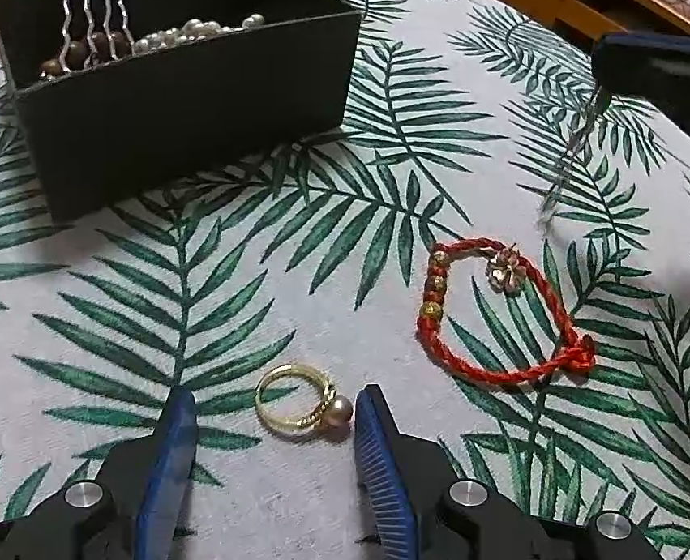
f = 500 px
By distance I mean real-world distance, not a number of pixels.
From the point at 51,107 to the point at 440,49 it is 24 cm.
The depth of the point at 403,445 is 9 cm.
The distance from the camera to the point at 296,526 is 11 cm.
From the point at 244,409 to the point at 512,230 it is 12 cm.
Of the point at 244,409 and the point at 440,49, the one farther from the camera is the point at 440,49.
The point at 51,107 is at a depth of 12 cm.
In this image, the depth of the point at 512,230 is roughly 19 cm.
